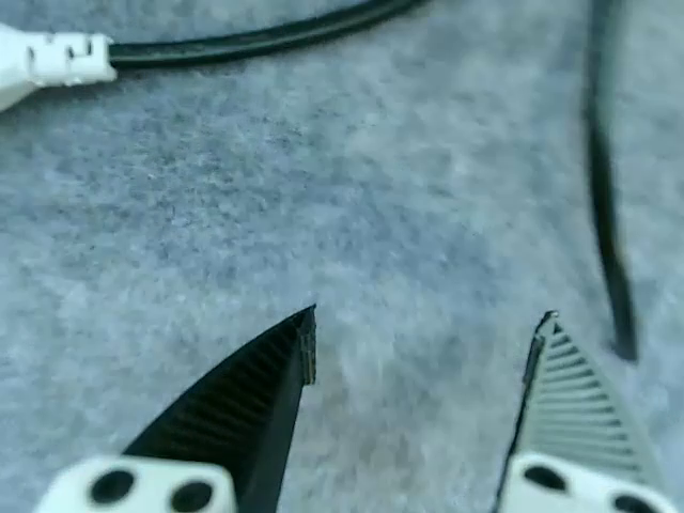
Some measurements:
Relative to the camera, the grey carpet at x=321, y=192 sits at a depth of 11.7 cm.
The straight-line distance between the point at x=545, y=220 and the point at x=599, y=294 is 2.7 cm.
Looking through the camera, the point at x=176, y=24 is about 10.2 cm away.
